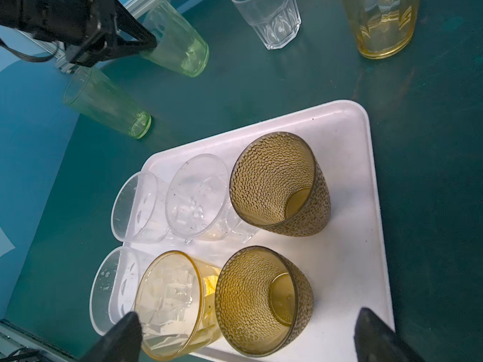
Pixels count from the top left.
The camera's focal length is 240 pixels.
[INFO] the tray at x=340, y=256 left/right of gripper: Right.
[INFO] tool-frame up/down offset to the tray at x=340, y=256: Down: 2.9 inches.
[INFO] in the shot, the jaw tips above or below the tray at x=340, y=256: Below.
